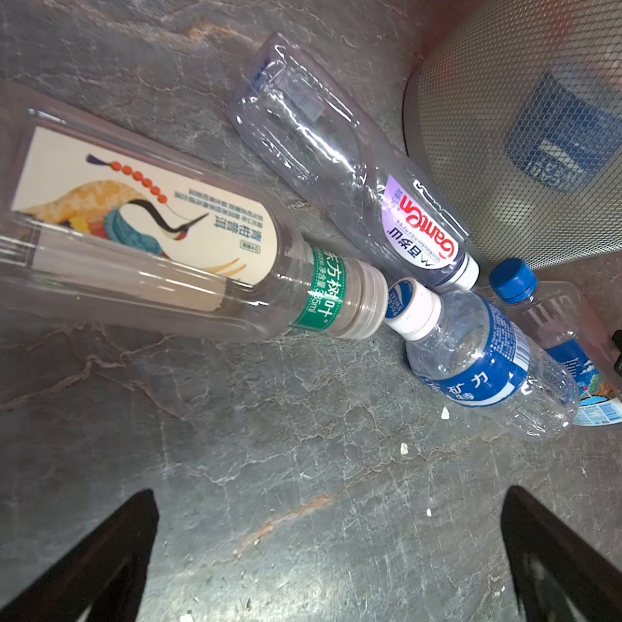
(1) For reaching the white-and-lilac label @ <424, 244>, does the plastic bottle @ <472, 355> go up or down in the picture?
[A] down
[B] up
Solution: B
(2) Which way across the photo must the blue-labelled bottle @ <555, 316> be dragged so that it reaches the white-and-lilac label? Select right or left.
[A] right
[B] left
Solution: B
(3) Identify the direction, left or right, in which the plastic bottle @ <472, 355> must move to be horizontally centred in the picture.
[A] left
[B] right
Solution: A
(4) Is advancing the gripper 0.062 m enough to take its fingertips past the plastic bottle @ <472, 355>?
[A] No
[B] Yes
Solution: A
(5) To reach the blue-labelled bottle @ <555, 316>, which is stationary, would the plastic bottle @ <472, 355> move closer to the camera or farther from the camera?
[A] closer
[B] farther
Solution: B
